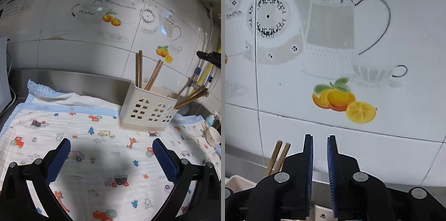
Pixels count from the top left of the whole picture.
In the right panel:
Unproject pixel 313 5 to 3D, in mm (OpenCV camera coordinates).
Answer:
(-27, -140, 228)

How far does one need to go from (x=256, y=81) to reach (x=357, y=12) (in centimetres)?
19.3

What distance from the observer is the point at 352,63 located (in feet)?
0.85

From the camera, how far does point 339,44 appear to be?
248mm

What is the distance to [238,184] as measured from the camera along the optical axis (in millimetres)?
280

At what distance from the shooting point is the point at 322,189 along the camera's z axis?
0.34 m

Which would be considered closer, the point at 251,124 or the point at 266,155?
the point at 251,124

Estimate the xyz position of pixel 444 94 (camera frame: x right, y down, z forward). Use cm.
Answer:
(16.5, -2.0, 25.4)

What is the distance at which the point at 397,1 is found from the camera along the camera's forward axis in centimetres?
20.9

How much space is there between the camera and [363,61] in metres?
0.25

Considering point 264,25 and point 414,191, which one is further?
point 264,25

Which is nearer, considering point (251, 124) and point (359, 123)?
point (359, 123)

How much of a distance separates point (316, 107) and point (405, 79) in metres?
0.14

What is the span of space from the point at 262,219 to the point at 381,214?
41 millimetres

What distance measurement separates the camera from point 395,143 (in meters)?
0.31

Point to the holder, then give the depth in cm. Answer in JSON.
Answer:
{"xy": [238, 180], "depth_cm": 28.2}

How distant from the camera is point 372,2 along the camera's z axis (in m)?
0.21

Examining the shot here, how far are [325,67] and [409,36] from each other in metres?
0.13
